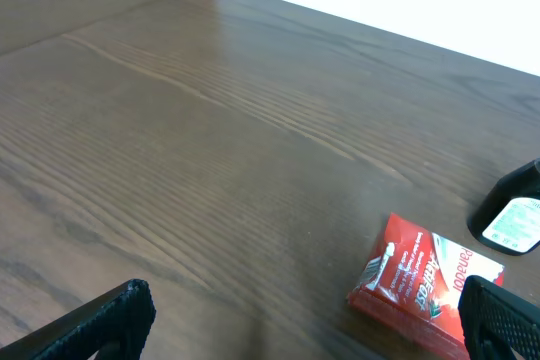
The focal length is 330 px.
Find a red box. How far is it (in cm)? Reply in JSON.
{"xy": [419, 268], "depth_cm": 21.5}
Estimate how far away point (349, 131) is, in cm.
36.4
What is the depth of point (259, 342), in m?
0.207
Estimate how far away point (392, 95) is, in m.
0.424
